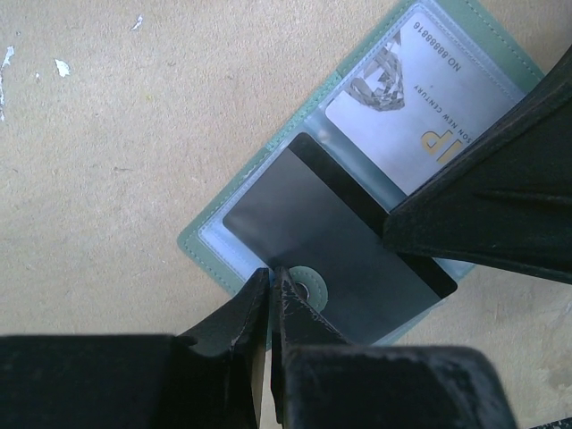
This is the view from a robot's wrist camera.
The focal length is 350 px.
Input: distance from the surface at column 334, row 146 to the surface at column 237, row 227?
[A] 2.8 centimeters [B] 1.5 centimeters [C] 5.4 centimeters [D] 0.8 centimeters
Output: C
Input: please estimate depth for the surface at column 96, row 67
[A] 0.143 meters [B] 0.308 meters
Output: A
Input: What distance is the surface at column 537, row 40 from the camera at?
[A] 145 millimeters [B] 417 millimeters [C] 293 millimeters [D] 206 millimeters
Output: A
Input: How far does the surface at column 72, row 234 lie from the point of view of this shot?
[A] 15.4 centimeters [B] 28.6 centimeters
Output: A
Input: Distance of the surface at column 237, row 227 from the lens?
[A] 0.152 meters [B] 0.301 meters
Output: A
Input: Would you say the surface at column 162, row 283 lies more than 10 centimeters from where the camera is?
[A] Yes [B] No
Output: A
